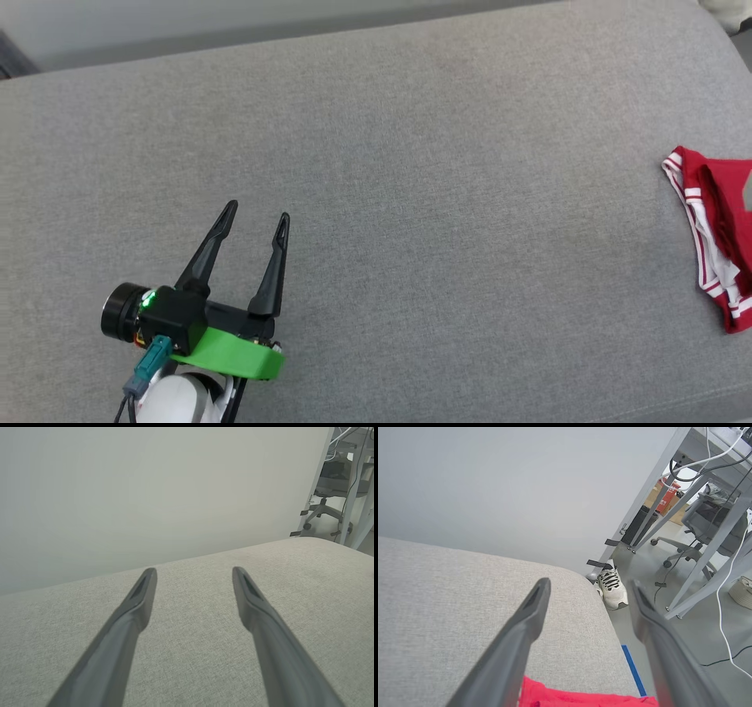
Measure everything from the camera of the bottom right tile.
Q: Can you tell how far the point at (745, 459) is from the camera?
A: 49.0 cm, roughly.
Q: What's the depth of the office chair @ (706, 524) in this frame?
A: Approximately 112.7 cm.
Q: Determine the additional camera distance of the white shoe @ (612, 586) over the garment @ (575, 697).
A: That's about 63.2 cm.
